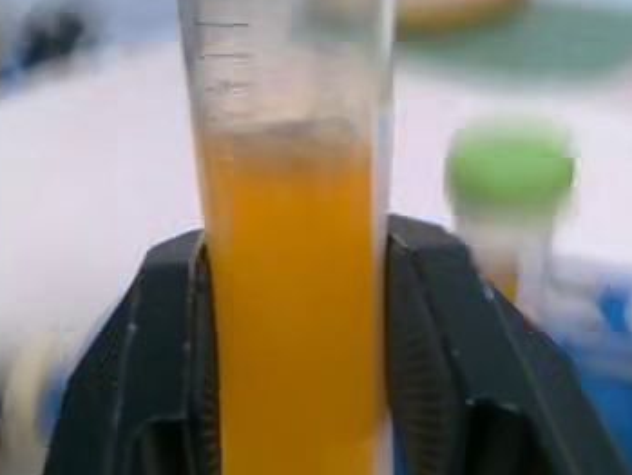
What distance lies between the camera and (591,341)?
0.252 m

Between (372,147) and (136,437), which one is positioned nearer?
(136,437)

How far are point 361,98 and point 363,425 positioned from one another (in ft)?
0.143

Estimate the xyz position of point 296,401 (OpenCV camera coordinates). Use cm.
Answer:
(-0.3, 2.1, 9.2)

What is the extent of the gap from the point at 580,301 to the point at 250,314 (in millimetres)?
207

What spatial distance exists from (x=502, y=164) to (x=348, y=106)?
0.404 ft

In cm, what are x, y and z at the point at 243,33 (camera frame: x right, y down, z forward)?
(-0.8, -2.2, 7.8)

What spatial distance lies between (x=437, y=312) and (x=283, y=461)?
0.032 metres

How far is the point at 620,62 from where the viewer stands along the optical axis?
1.855ft

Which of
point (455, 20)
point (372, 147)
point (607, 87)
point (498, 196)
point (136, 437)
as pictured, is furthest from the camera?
point (455, 20)

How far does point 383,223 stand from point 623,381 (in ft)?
0.585

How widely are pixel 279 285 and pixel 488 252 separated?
130 mm

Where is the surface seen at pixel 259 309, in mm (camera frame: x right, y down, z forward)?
(-7, 9, 88)

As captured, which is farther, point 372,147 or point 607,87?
point 607,87

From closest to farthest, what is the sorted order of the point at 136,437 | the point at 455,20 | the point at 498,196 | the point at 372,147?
the point at 136,437
the point at 372,147
the point at 498,196
the point at 455,20

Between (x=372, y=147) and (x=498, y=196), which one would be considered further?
(x=498, y=196)

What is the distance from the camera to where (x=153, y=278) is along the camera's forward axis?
0.085 m

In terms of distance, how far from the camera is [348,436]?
0.096m

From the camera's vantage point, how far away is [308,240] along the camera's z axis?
0.278 ft

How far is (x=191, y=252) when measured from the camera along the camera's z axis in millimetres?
91

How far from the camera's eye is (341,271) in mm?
87

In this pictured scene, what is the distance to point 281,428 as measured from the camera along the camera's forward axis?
0.093 m

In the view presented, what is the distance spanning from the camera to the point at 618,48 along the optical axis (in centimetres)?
59.0
